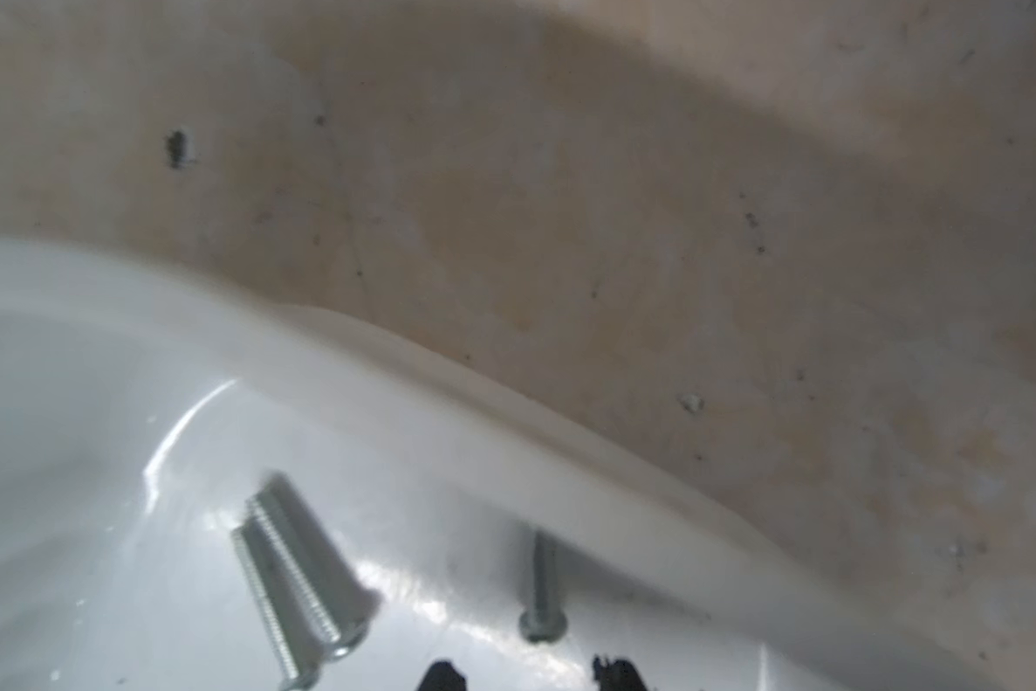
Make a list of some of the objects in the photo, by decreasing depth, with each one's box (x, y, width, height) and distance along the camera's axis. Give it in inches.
- silver metal screw: [249, 483, 120, 177]; 4.7 in
- silver metal screw: [518, 530, 49, 114]; 4.6 in

